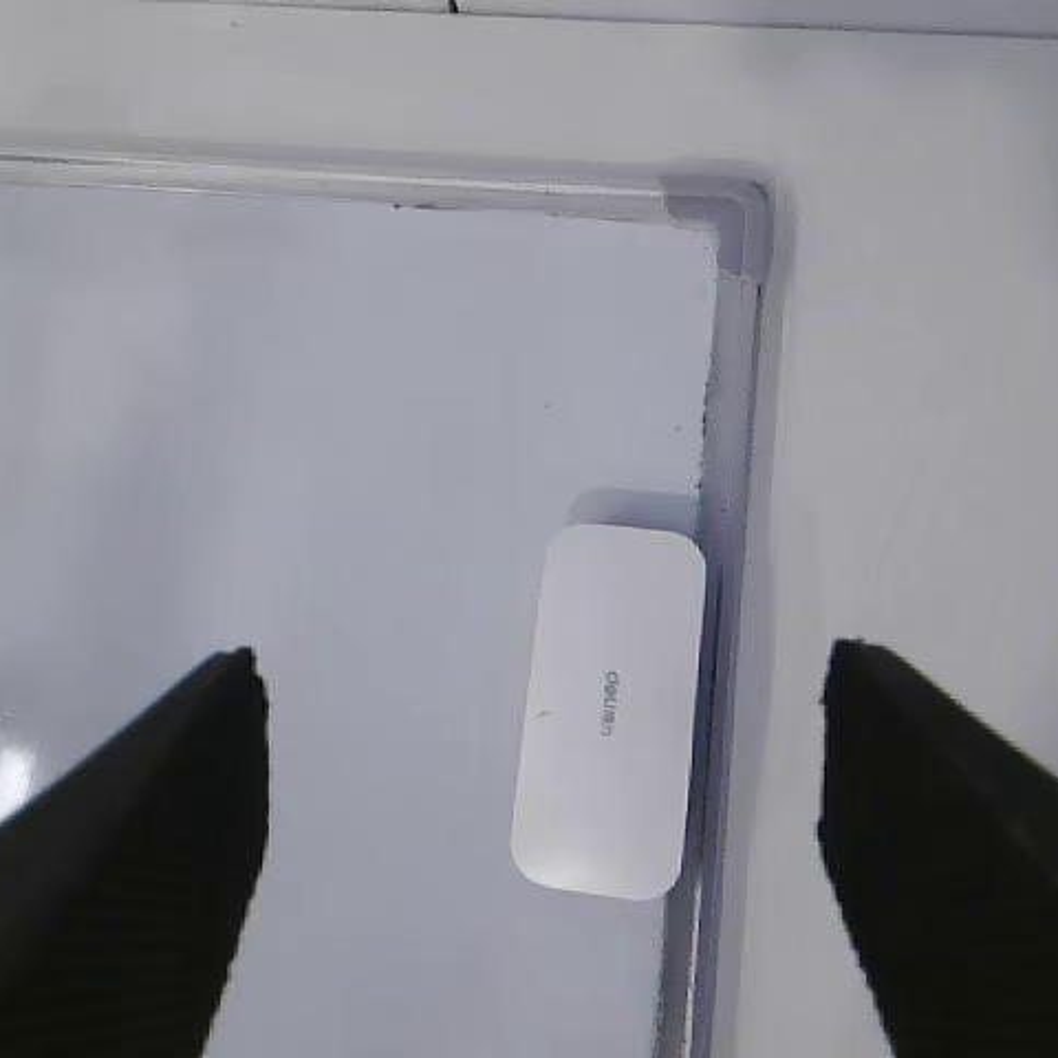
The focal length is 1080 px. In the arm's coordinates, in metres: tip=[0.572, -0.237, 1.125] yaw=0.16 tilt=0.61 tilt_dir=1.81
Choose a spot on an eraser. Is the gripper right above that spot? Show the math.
Eraser: at (609, 710)
Going straight down, the gripper lands at: (565, 698)
Gap right in the image ≈ 0.016 m
Gap up in the image ≈ -0.004 m
Image right, in the arm's axes = (cos(yaw), sin(yaw)) = (cos(0.16), sin(0.16)) = (0.987, 0.159)
Image up, in the arm's axes = (-sin(yaw), cos(yaw)) = (-0.159, 0.987)
Move = gap right × image right + gap up × image up = 0.016 × (0.987, 0.159) + (-0.004) × (-0.159, 0.987) = (0.016, -0.001) m
Target = tip + move = (0.572, -0.237) + (0.016, -0.001) = (0.588, -0.238) m
Distance to move = √(0.016² + (-0.001)²) = 0.016 m
Lined up (within 0.02 m)? 0.016 < 0.02, so yes
